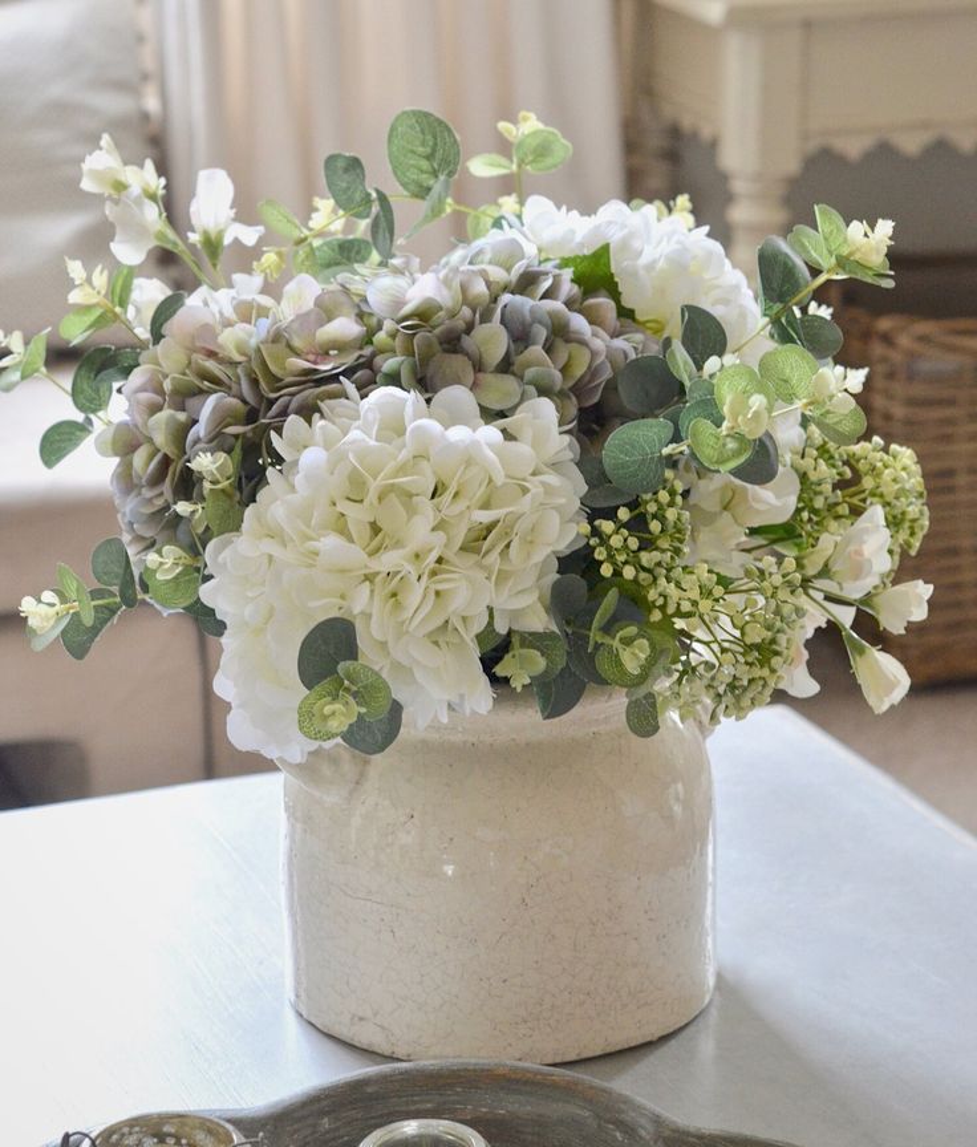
Operator: how wide would u say the white sweet pea flower at pixel (734, 514) is
Measure in mm. Format: JSON
Robot: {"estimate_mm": 52}
Operator: How wide is the white blossom at pixel (392, 551), so I know how far to open the claw in mm? Format: JSON
Robot: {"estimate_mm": 166}
Operator: How far is the green leaf at pixel (422, 152) from me, looking through this camera in mm? Format: JSON
Robot: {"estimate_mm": 1196}
Operator: What's the grasp width for the green leaf at pixel (422, 152) in mm? Format: JSON
Robot: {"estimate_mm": 32}
Operator: Does a 270mm opening suffice to grasp the white ceramic vase at pixel (505, 886) across its width? Format: JSON
Robot: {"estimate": true}
Operator: distance from camera to the white blossom at pixel (392, 551) in mm? Format: JSON
Robot: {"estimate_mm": 1048}
